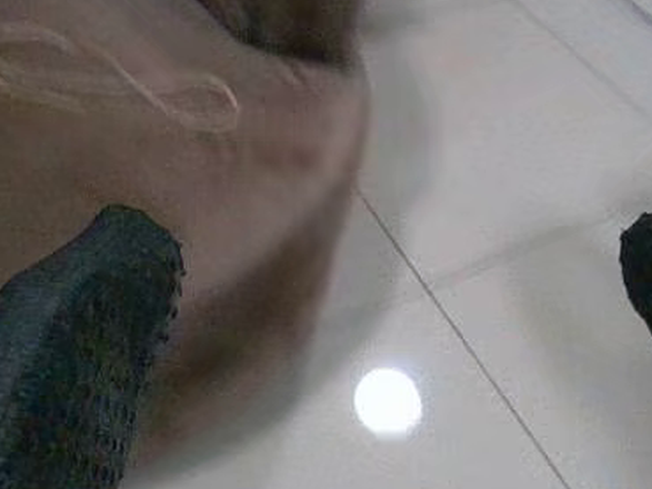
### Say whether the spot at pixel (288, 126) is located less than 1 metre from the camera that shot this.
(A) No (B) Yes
B

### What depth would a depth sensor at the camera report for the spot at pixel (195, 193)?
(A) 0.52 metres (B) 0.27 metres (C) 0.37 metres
A

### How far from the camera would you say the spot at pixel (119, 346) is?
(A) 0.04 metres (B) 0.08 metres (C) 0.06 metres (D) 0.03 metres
B

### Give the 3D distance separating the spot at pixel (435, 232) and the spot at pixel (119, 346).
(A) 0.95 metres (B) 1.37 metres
A

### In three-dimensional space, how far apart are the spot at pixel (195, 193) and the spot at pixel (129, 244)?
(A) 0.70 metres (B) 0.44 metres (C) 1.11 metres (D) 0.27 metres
B

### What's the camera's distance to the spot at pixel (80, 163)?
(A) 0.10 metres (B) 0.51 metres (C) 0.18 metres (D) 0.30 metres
B

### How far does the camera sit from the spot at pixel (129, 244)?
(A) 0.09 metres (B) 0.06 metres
A

